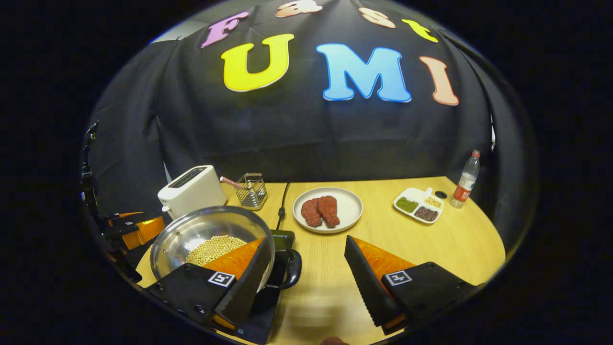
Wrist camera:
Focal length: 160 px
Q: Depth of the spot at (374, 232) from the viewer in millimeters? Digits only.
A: 353
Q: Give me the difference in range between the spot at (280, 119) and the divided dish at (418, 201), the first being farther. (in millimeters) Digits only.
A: 153
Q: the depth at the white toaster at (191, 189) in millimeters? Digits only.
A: 321
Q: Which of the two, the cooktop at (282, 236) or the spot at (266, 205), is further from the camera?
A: spot at (266, 205)
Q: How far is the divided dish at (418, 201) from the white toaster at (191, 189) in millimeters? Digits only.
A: 683
